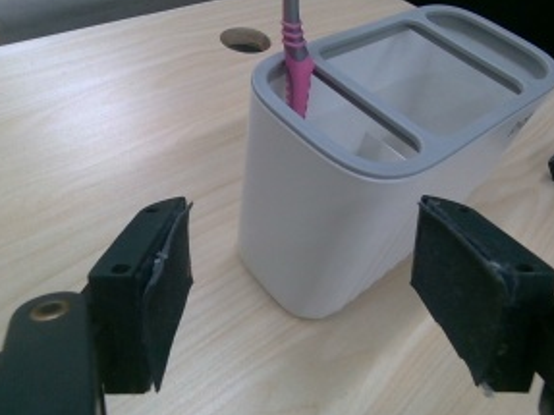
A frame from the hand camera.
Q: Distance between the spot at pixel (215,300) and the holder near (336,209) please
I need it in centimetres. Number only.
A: 9.9
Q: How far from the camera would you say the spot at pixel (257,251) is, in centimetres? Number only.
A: 20.9
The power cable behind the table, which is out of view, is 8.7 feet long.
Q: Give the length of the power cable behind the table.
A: The power cable is 8.7 feet long.
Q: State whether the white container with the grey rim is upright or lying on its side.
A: Upright
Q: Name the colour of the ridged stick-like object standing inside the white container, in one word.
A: Pink
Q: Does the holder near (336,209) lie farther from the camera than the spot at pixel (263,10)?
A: no
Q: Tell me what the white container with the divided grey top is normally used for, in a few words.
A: Holding toothbrushes or similar items
